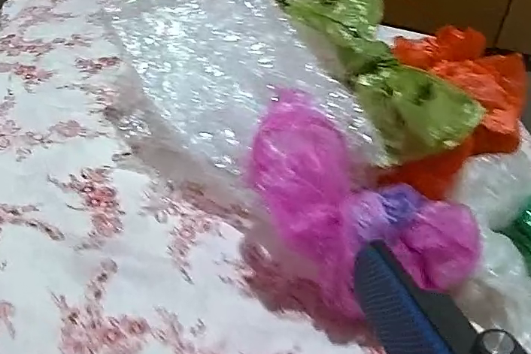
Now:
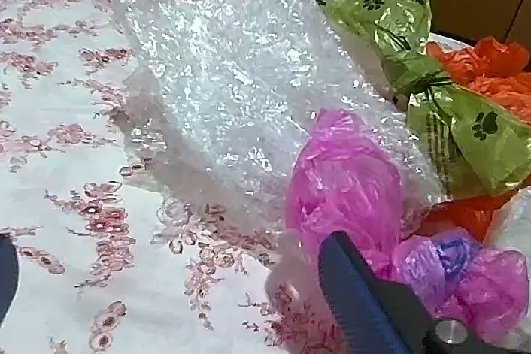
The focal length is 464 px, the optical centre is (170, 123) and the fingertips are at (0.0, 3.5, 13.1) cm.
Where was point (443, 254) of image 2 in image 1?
[387, 204]
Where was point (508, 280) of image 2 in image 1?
[455, 229]
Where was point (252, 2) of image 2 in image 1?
[222, 7]
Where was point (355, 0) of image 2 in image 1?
out of view
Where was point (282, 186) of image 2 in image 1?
[248, 158]
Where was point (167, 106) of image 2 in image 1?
[149, 98]
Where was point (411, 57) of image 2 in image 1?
[361, 44]
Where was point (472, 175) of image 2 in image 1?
[413, 138]
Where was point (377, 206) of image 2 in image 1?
[327, 166]
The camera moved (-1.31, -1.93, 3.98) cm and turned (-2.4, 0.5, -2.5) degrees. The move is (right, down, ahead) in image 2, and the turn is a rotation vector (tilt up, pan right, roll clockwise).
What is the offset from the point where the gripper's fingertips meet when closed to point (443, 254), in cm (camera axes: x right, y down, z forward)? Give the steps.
Same point in image 1: (387, 204)
Lens distortion: too large to triangulate
Depth by eye: about 15.7 cm
Right of the camera: about 10.9 cm
Down from the camera: about 5.3 cm
From the fingertips = (right, down, depth) - fingertips = (10.9, 5.3, 15.7) - (0.0, 3.5, 13.1) = (10.9, 1.8, 2.6) cm
Between the fingers? no
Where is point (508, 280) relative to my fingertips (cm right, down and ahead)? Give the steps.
Same point in image 1: (455, 229)
Lens distortion: too large to triangulate
Depth by eye: about 15.5 cm
Right of the camera: about 14.8 cm
Down from the camera: about 6.9 cm
From the fingertips = (right, down, depth) - fingertips = (14.8, 6.9, 15.5) - (0.0, 3.5, 13.1) = (14.8, 3.4, 2.4) cm
Between the fingers? no
